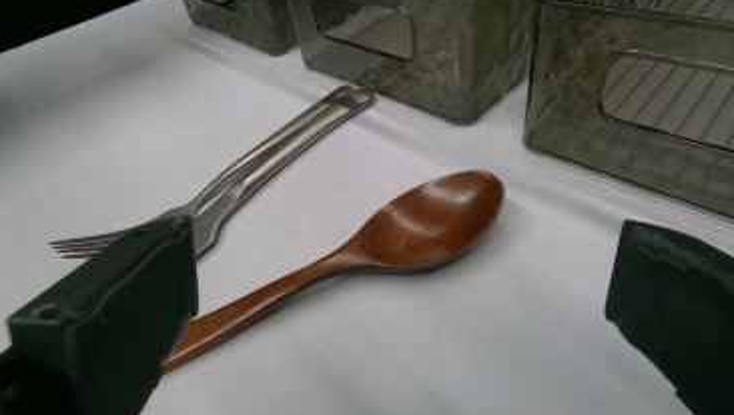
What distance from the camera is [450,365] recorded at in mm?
151

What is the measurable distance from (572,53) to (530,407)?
13.8cm

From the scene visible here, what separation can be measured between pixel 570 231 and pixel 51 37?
55.9 cm

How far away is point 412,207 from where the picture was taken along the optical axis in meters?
0.184

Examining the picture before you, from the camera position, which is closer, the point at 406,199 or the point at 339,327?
the point at 339,327

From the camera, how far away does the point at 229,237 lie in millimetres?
210

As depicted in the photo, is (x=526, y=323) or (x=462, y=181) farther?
(x=462, y=181)

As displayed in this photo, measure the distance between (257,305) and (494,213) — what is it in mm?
101

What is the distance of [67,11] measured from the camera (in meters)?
0.513

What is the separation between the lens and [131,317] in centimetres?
6.4

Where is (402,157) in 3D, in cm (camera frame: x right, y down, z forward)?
(1.9, -2.7, 23.3)

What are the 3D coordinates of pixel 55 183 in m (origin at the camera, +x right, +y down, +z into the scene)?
(-0.196, -0.015, 0.267)

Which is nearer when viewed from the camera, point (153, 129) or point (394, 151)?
point (394, 151)

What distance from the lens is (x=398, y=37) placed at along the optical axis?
33.2cm

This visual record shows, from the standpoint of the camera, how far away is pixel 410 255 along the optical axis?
0.173 metres

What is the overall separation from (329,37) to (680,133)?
0.670 feet

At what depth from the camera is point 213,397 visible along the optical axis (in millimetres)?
155

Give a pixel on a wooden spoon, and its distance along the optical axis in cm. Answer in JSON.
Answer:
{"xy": [414, 229], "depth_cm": 17.7}
